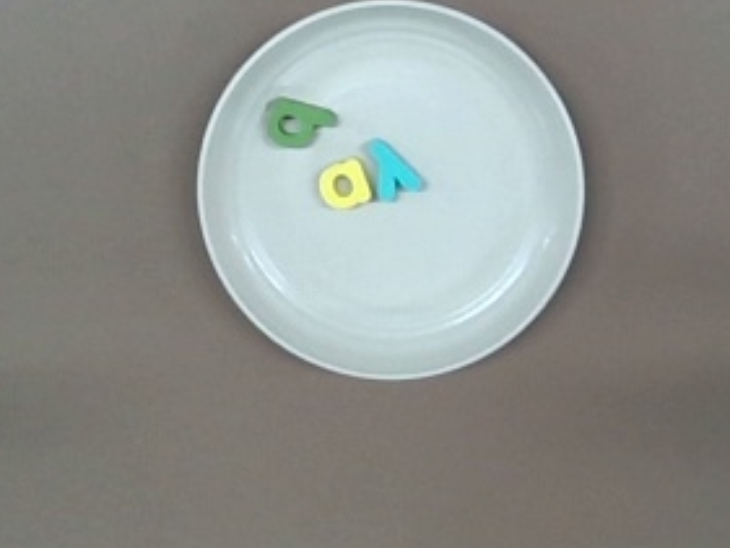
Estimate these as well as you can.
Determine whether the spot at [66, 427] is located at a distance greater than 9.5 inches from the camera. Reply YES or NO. YES
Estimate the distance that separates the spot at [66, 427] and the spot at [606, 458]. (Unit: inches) Around 12.1 inches.
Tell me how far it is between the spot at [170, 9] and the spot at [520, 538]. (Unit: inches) I'd say 13.9 inches.
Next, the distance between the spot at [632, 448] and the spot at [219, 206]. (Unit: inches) About 10.5 inches.
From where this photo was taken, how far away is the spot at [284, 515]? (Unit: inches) The spot at [284, 515] sits about 23.2 inches away.
